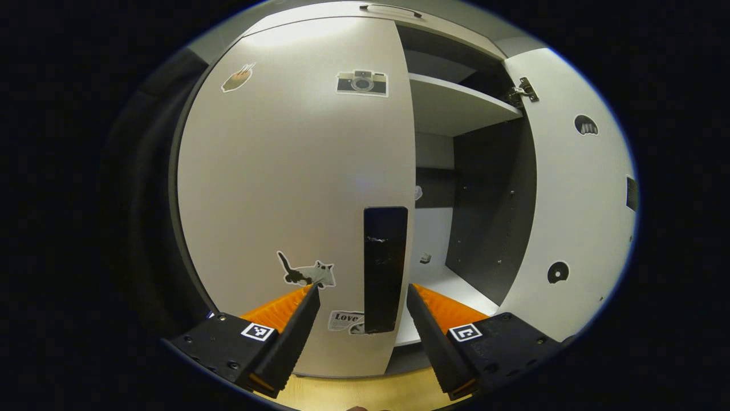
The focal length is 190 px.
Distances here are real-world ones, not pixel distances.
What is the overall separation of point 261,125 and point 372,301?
194mm

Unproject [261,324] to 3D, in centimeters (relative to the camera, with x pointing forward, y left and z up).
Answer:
(6.9, 5.8, -7.4)

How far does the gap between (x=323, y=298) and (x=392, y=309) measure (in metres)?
0.07

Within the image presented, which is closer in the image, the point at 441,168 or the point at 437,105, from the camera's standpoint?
the point at 437,105

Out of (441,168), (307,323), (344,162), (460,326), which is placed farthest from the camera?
(441,168)

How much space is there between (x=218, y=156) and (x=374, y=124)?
0.15m

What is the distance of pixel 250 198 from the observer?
13.6 cm

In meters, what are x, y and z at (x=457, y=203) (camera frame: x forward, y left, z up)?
(0.454, -0.253, 0.015)

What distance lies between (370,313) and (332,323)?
7.5 centimetres

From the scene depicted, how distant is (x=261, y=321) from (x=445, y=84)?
0.34 m

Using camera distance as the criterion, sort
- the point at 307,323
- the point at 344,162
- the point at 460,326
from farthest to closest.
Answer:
the point at 344,162 → the point at 307,323 → the point at 460,326

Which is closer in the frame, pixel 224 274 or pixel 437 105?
pixel 224 274

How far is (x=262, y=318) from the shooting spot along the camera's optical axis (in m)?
0.08

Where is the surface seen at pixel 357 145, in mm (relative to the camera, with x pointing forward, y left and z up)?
(140, 6, 58)

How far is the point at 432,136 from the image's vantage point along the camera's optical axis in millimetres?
439

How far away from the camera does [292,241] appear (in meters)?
0.15

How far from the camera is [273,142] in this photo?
0.13 metres

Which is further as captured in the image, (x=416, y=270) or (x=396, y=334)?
(x=416, y=270)

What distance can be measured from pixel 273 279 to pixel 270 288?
0.01 m

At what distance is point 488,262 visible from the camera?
32.6 centimetres

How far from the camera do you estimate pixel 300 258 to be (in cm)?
14.9

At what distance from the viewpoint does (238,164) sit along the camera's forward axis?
0.13m

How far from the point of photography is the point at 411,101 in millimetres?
138
